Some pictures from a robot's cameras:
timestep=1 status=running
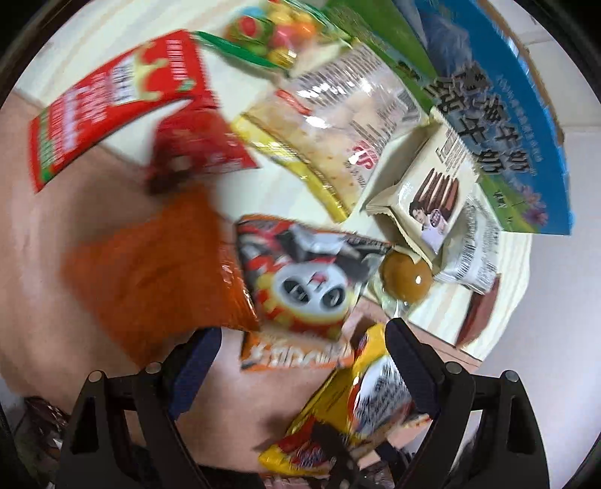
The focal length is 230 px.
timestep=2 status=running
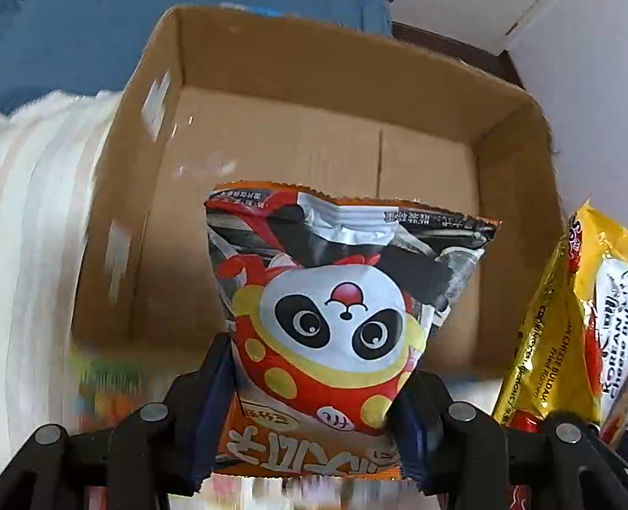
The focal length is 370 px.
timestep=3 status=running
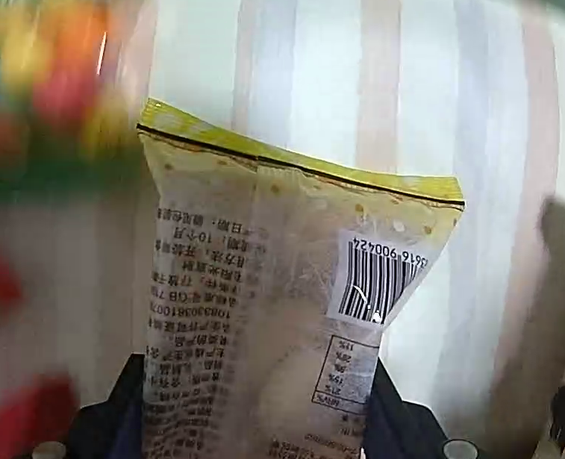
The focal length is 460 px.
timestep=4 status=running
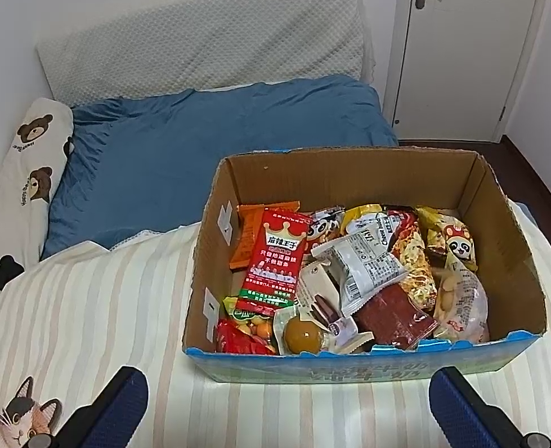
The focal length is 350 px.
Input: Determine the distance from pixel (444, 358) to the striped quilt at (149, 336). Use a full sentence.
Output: The actual distance between pixel (444, 358) and the striped quilt at (149, 336) is close to 13 in.
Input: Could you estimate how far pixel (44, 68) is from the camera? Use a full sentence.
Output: By my estimate, pixel (44, 68) is 50 in from the camera.
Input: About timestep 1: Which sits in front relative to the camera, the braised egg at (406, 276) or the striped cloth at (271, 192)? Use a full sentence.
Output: From the camera's viewpoint, the closer of the braised egg at (406, 276) and the striped cloth at (271, 192) is the striped cloth.
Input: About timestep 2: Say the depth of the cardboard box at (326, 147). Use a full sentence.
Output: The range from the camera to the cardboard box at (326, 147) is 12 in.
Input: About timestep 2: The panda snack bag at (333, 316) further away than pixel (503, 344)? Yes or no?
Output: no
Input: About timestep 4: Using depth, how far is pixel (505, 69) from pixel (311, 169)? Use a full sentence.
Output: In the real scene, pixel (505, 69) and pixel (311, 169) are separated by 76 in, point to point.
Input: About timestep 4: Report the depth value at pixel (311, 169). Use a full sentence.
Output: Pixel (311, 169) has a depth from the camera of 17 in.
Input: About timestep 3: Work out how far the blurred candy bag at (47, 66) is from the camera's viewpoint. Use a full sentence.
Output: The photo places the blurred candy bag at (47, 66) at a depth of 5 in.
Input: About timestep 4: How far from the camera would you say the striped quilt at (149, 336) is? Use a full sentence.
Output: The z-distance from the camera to the striped quilt at (149, 336) is 15 in.
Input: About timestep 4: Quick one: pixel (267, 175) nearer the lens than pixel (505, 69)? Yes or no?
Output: yes
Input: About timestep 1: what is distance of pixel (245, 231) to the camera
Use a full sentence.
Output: From the lens, pixel (245, 231) is about 5 in away.
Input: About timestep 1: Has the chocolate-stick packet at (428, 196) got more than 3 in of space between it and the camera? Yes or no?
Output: yes
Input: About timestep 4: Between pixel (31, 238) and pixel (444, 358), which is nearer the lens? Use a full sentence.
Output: Of pixel (444, 358) and pixel (31, 238), the one in front from the camera's view is pixel (444, 358).
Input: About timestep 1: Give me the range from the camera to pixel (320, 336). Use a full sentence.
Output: Measured from the camera, pixel (320, 336) is 6 in away.
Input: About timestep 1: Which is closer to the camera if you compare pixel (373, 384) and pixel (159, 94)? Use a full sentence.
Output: Comparing how far pixel (373, 384) and pixel (159, 94) are from the camera, the nearer is pixel (159, 94).
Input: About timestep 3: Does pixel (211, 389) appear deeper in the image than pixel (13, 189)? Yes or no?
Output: no
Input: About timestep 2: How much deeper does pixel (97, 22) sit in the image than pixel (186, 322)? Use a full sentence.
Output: Along the optical axis, pixel (97, 22) is offset behind pixel (186, 322) by 15 in.
